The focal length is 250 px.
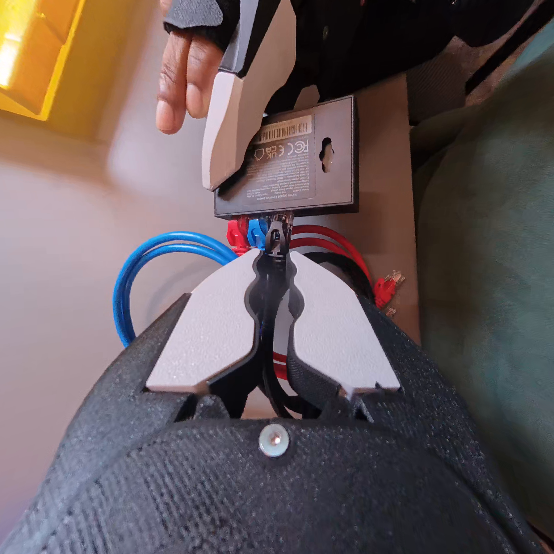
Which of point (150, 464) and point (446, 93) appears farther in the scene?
point (446, 93)

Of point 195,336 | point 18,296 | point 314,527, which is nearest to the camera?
point 314,527

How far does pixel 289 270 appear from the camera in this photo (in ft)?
0.383

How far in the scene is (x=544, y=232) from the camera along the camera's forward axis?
0.155 metres

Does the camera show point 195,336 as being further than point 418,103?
No

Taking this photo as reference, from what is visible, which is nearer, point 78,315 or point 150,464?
point 150,464

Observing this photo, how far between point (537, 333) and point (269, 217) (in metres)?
0.186

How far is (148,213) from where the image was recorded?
22.0cm

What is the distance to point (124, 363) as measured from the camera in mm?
69

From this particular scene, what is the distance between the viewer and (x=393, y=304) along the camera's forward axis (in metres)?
0.230

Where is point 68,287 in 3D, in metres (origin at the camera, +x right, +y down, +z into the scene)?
(-0.181, 0.008, 0.215)

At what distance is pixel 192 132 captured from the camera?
224mm

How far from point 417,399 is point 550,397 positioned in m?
0.173

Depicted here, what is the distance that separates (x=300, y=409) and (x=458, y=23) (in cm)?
21.5

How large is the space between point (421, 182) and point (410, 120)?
0.396ft

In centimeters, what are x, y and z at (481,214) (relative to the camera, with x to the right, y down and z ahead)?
(15.3, -4.7, 18.6)

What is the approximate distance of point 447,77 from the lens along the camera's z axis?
31.5cm

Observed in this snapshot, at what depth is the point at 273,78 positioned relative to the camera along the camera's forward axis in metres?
0.123

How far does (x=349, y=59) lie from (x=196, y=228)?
0.659ft

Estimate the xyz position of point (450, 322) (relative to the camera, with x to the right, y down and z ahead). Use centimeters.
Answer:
(14.5, 3.8, 21.0)

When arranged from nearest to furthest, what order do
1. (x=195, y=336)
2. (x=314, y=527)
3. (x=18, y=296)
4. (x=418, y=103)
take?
(x=314, y=527), (x=195, y=336), (x=18, y=296), (x=418, y=103)

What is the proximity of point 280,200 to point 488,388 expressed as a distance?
211 mm

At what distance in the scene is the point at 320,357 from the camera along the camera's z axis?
0.236 feet
